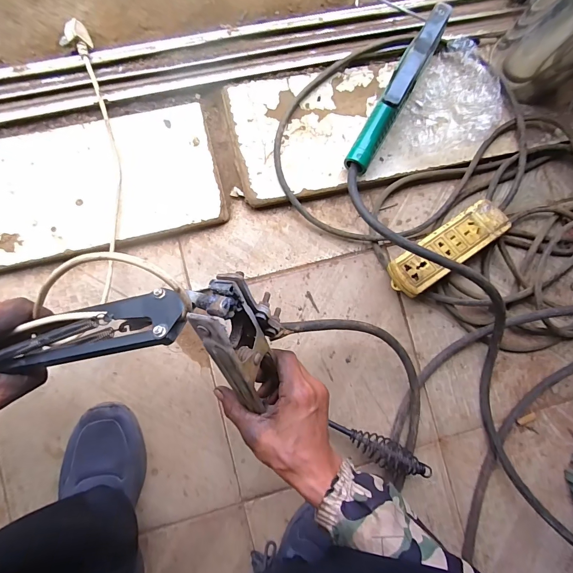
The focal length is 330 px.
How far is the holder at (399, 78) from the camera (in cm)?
47.2
